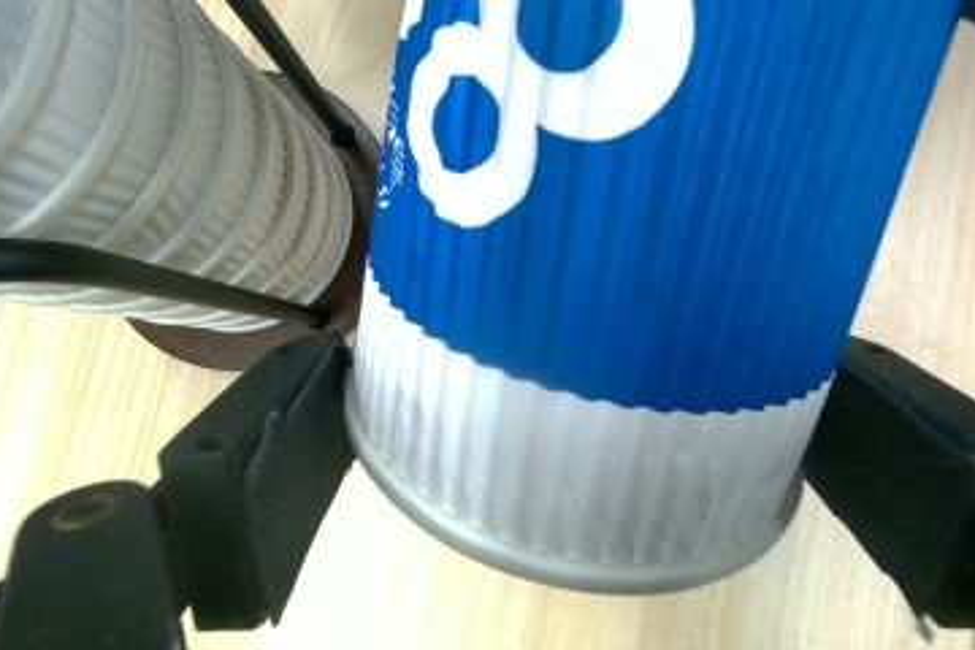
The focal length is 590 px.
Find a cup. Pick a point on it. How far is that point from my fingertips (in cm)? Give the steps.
Where the fingertips would meet: at (565, 364), depth ≈ 11.4 cm
Cup: at (618, 272), depth ≈ 5.3 cm
Ahead = object depth - fingertip depth = 5.3 - 11.4 = -6.1 cm
Right of the fingertips ≈ 0.0 cm
Down from the fingertips ≈ -1.2 cm
Total distance = √(ahead² + right² + down²) = √((-6.1)² + 0.0² + (-1.2)²) = 6.2 cm
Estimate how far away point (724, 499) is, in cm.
6.3
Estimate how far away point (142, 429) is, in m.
0.211
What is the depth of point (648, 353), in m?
0.055
